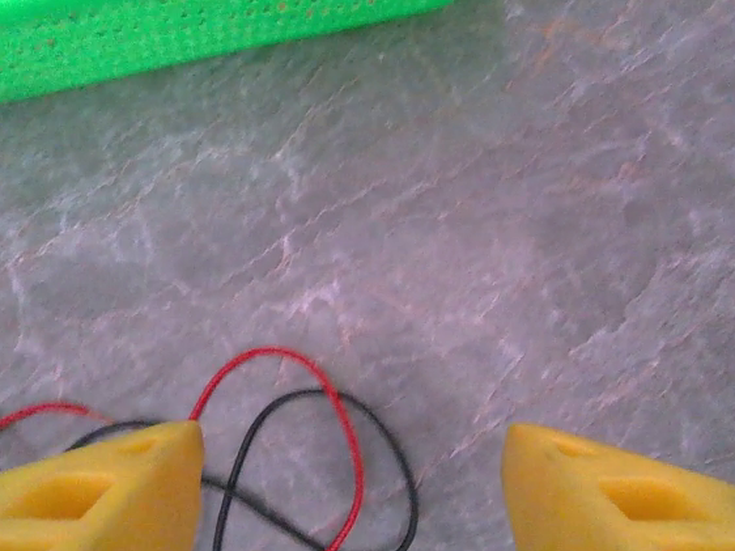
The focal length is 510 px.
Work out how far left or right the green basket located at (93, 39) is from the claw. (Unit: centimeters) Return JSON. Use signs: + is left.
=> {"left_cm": 11.3}
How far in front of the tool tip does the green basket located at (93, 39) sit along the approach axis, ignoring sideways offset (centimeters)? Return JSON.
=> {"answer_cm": 17.0}
